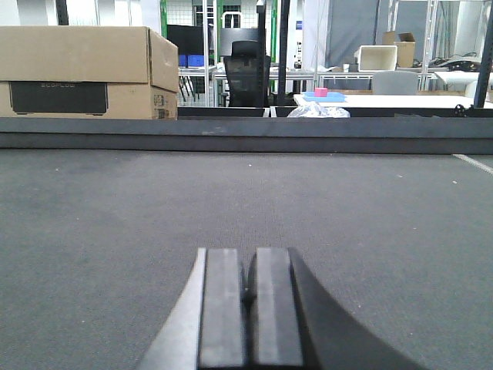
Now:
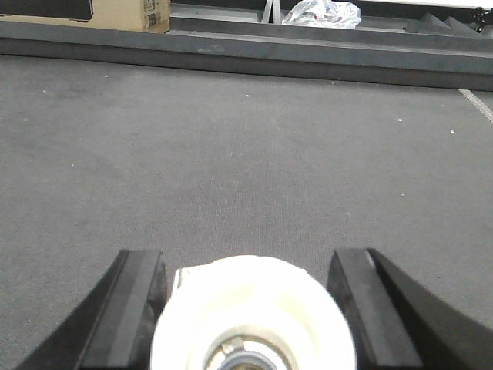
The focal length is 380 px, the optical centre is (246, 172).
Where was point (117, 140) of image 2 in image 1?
[123, 200]
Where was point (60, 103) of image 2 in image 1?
[71, 177]
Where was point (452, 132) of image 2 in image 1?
[454, 182]
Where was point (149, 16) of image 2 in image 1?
[159, 110]
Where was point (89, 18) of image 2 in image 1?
[104, 111]
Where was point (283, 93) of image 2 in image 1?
[284, 162]
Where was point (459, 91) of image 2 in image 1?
[454, 155]
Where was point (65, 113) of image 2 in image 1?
[75, 184]
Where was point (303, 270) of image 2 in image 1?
hidden
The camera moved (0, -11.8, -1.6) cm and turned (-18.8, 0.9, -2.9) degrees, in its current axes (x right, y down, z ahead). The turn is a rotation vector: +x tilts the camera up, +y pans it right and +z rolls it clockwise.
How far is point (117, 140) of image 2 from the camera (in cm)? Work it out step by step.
Same point in image 1: (123, 200)
Lens distortion: small
Without the rotation = (123, 200) rotated by (18.8, -0.9, 2.9) degrees = (114, 66)
Shift in y = 66 - 140 = -74 px
Pixels from centre = 66 - 172 = -106 px
Depth = (focal length × move down - pixels from centre × move ahead) / shift = (380 × (-11.8) - (-106) × (-1.6)) / (-74) = (-4484 - 169.6) / (-74) = -4653.6 / (-74) = 62.9 cm
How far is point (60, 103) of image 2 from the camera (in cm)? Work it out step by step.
Same point in image 1: (71, 177)
Lens distortion: small
Without the rotation = (71, 177) rotated by (18.8, -0.9, 2.9) degrees = (57, 38)
Shift in y = 38 - 103 = -65 px
Pixels from centre = 38 - 172 = -134 px
Depth = (focal length × move down - pixels from centre × move ahead) / shift = (380 × (-11.8) - (-134) × (-1.6)) / (-65) = (-4484 - 214.4) / (-65) = -4698.4 / (-65) = 72.3 cm
